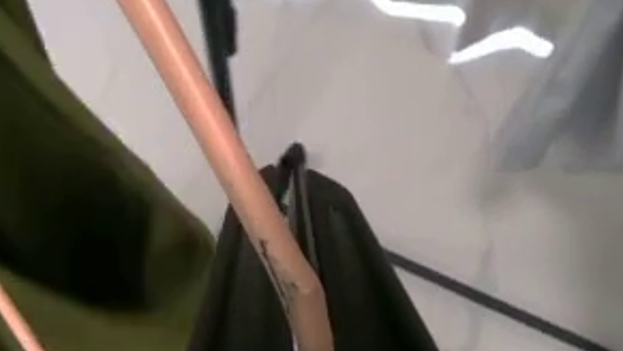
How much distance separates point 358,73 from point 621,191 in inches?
20.85

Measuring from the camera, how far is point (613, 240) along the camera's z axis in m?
1.23

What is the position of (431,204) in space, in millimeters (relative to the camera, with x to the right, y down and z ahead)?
(211, 53, 1269)

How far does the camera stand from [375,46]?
1461 millimetres

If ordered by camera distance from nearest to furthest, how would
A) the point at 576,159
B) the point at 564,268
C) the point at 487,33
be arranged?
the point at 576,159 → the point at 564,268 → the point at 487,33

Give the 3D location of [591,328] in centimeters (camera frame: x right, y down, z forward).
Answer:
(44.4, 24.5, 114.0)

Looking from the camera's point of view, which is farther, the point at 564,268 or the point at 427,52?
the point at 427,52

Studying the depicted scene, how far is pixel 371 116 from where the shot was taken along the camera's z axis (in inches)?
54.03

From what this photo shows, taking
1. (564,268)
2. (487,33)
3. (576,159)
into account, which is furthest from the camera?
(487,33)

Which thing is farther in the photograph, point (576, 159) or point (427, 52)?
point (427, 52)

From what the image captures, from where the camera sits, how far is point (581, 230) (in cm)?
124.1

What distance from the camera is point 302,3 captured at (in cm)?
152.1

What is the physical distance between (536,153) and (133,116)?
0.80 meters

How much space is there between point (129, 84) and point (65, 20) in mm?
249

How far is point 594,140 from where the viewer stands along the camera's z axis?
2.740ft

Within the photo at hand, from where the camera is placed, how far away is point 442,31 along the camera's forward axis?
4.830ft

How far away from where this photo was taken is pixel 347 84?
1.41 meters

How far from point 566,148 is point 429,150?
47.4 cm

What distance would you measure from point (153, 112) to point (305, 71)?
0.32m

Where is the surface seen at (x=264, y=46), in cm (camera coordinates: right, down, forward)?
(-10.2, -27.2, 146.2)

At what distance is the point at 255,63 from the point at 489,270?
0.62m

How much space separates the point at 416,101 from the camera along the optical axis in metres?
1.39
